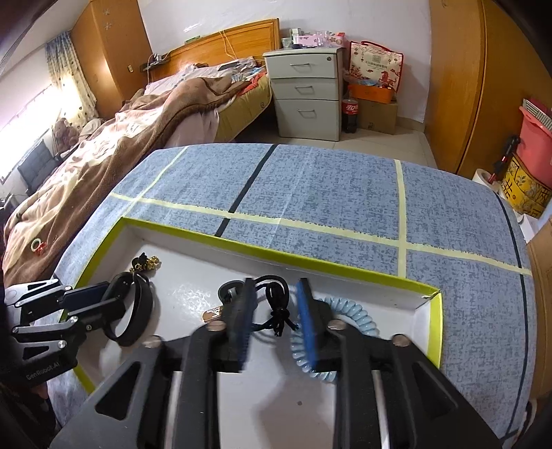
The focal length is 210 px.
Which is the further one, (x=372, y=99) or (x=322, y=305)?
(x=372, y=99)

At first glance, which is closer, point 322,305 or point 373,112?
point 322,305

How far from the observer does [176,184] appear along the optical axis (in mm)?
248

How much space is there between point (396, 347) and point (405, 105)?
1.689m

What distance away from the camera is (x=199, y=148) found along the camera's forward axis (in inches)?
11.66

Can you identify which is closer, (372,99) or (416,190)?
(416,190)

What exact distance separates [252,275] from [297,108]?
47.63 inches

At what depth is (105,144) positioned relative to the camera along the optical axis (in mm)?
764

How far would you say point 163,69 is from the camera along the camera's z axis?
140.8cm

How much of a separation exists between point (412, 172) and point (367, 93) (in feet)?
4.035

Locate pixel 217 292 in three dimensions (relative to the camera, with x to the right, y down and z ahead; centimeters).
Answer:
(-4.2, 4.4, 14.8)

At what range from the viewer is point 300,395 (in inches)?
3.80

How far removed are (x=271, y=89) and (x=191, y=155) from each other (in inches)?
40.60

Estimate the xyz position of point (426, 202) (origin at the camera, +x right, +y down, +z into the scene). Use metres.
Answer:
(0.147, -0.028, 0.167)

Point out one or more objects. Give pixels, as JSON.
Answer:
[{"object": "coiled blue cord", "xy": [348, 311]}]

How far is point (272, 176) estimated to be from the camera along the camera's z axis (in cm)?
22.0

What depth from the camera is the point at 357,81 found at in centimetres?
101.0

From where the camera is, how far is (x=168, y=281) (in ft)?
0.526
